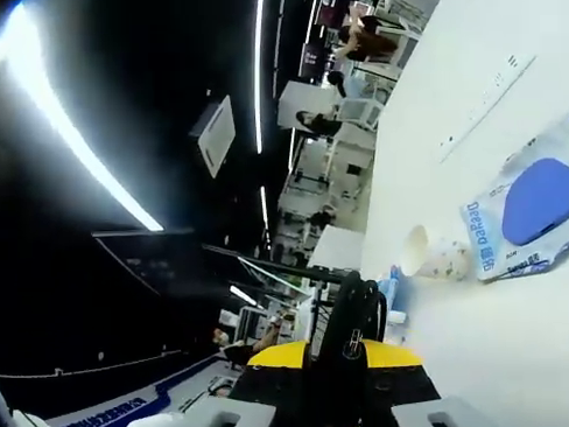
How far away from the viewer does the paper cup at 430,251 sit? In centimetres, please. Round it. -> 24 centimetres
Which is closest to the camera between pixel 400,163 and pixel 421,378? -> pixel 421,378
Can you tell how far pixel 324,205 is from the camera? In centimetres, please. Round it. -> 514 centimetres
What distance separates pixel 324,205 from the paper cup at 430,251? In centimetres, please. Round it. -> 495 centimetres
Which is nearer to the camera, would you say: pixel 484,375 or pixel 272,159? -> pixel 484,375
